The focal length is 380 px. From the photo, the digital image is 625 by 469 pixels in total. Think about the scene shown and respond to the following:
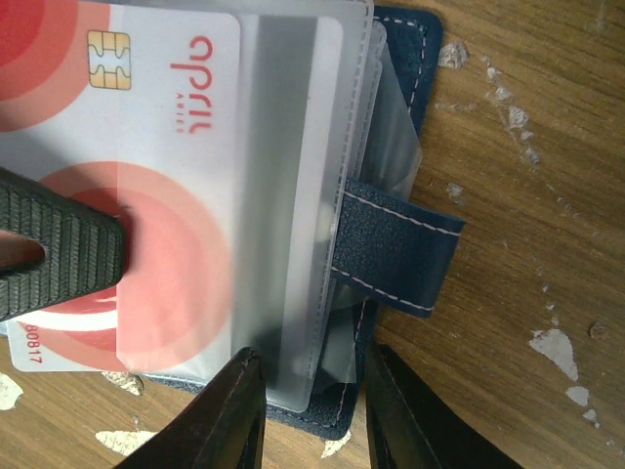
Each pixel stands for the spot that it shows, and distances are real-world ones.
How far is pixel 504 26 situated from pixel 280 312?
77mm

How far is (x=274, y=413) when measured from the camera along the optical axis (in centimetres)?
9.9

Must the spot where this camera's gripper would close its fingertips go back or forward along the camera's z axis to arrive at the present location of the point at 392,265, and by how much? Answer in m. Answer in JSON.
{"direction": "back", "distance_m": 0.019}

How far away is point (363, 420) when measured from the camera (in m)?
0.10

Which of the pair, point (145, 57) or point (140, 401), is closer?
point (145, 57)

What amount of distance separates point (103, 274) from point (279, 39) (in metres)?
0.06

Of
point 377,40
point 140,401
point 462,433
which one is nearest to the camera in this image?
point 462,433

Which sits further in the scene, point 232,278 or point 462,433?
point 232,278

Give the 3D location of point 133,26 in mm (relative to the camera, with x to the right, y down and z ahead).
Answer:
(-37, -43, 77)

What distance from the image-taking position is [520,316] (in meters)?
0.09

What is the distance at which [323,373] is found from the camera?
0.307ft

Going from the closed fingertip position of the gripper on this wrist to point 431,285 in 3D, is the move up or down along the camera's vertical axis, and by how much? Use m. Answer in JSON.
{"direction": "up", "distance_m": 0.023}

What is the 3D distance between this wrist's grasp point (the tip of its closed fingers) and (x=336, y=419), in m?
0.01

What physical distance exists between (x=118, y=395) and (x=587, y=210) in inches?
5.34

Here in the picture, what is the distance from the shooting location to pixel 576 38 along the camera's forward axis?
2.97 inches

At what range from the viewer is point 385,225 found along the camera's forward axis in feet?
0.25

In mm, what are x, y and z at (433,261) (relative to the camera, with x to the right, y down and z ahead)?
(23, 5, 75)

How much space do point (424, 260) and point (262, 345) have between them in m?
0.04

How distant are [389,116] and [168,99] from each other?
4.7 centimetres

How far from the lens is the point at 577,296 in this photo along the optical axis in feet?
0.27

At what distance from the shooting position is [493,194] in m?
0.08

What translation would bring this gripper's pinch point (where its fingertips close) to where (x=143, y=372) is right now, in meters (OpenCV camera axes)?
(-0.045, 0.003, 0.003)

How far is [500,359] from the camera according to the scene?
0.294ft

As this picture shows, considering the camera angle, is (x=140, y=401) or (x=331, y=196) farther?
(x=140, y=401)

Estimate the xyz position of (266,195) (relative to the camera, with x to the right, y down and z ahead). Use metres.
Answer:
(-0.010, -0.009, 0.082)

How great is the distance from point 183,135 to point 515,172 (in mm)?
72

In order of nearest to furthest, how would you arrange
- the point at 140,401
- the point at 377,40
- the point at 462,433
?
the point at 462,433
the point at 377,40
the point at 140,401
